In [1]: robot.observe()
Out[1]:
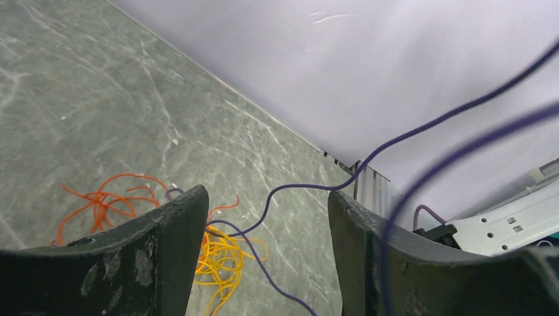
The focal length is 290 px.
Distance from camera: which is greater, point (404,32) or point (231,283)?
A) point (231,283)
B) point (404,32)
B)
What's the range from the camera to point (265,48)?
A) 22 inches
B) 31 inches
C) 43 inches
A)
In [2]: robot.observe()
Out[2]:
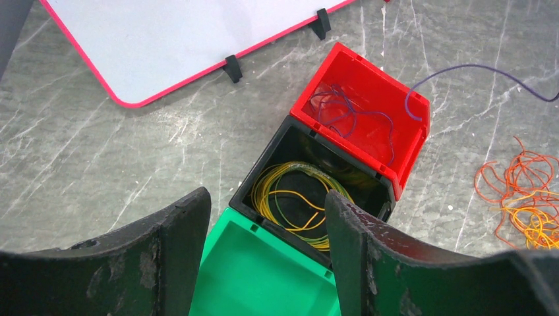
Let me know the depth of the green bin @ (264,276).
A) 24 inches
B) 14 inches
B)
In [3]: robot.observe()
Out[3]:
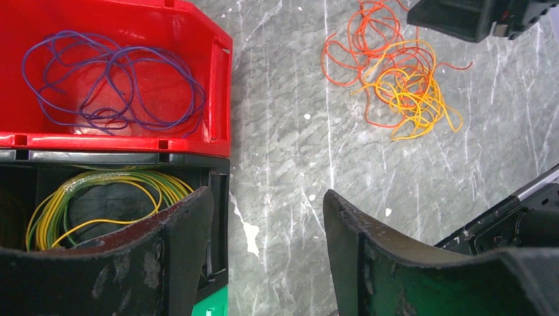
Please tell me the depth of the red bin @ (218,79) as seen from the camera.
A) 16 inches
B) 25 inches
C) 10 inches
C)
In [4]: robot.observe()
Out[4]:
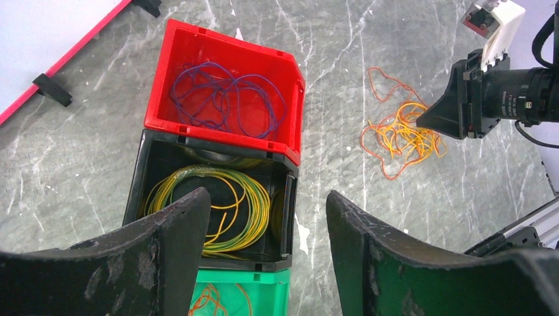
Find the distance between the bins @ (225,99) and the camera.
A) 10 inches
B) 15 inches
B)
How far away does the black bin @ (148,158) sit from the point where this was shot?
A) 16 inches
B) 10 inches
B)
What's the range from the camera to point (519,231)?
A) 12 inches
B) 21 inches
B)
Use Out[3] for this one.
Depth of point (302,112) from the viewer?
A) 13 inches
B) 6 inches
A)
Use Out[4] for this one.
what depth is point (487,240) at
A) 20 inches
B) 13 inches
A)
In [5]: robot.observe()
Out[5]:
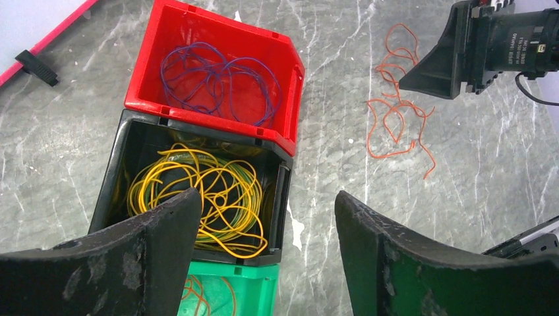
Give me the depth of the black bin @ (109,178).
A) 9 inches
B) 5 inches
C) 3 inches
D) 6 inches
A)
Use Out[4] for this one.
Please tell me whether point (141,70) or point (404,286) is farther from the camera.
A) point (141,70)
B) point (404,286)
A)
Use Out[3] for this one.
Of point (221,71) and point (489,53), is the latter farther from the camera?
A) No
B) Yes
B)
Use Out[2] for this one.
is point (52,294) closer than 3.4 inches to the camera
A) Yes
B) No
A)
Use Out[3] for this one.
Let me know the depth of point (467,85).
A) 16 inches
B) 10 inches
A)
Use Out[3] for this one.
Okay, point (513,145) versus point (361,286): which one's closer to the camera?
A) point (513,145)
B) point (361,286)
B)
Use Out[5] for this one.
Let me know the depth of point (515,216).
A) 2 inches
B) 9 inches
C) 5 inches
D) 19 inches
D)
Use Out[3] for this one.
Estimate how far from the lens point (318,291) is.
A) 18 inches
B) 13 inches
B)
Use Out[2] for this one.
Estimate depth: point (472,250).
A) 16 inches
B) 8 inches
A)
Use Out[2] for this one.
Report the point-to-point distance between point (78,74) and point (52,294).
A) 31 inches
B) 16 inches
B)
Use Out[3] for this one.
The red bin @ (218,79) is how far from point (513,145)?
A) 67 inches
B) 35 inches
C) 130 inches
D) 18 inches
D)
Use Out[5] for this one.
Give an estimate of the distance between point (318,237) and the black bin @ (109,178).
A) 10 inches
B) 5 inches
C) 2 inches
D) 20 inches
A)
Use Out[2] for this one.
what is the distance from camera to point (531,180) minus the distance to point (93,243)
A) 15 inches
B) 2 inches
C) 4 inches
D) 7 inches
A)
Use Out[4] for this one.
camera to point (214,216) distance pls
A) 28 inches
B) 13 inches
B)
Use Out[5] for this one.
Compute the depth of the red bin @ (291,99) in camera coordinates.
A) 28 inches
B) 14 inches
B)
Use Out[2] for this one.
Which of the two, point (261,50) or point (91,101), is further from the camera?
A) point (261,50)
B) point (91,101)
A)
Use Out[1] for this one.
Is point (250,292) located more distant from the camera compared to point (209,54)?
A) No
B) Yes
A)
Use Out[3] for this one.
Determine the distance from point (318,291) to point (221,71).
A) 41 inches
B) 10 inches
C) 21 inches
B)
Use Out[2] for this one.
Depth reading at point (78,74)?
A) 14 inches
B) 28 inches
A)
